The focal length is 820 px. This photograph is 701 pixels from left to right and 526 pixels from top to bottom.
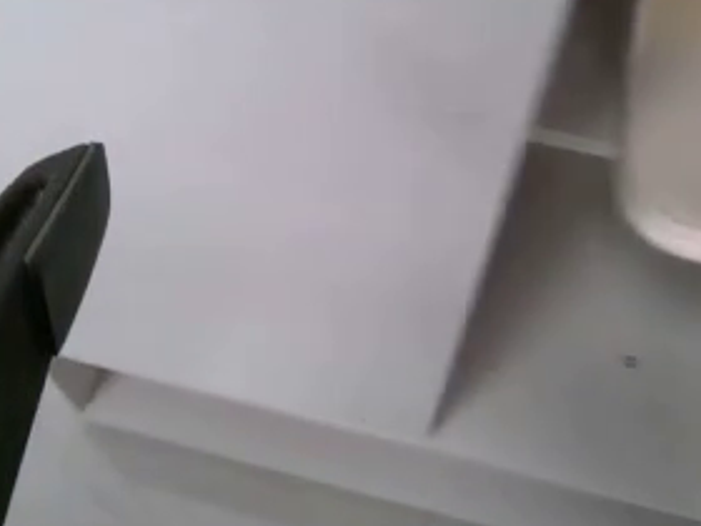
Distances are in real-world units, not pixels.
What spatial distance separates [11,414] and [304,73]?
203mm

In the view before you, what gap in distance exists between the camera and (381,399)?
20.11 inches

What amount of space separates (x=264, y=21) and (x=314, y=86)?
0.03 meters

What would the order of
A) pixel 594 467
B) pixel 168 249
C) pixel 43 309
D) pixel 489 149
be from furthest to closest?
pixel 594 467, pixel 168 249, pixel 489 149, pixel 43 309

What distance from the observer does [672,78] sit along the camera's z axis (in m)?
0.38

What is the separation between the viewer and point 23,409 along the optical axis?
101mm

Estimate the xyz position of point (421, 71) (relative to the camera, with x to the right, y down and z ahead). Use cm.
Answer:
(2.4, -6.4, 26.7)

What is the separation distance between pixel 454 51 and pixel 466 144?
0.05 metres

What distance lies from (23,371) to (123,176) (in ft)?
0.89

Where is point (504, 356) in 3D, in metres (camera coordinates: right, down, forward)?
(0.110, 0.066, 0.585)

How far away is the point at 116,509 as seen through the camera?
2.242 feet

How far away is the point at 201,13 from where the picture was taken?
0.876 feet

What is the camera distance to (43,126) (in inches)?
13.36

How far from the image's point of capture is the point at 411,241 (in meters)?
0.36

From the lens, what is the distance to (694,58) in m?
0.38

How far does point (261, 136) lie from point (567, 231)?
37.1 cm

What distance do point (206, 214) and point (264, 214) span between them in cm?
2.9

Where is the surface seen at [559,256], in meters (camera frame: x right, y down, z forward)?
(0.160, -0.006, 0.617)

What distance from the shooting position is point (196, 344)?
0.50 meters

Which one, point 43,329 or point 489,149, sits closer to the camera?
point 43,329

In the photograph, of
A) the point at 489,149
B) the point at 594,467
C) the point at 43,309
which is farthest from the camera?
the point at 594,467

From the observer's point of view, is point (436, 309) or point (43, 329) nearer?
point (43, 329)

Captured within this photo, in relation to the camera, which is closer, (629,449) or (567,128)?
(567,128)
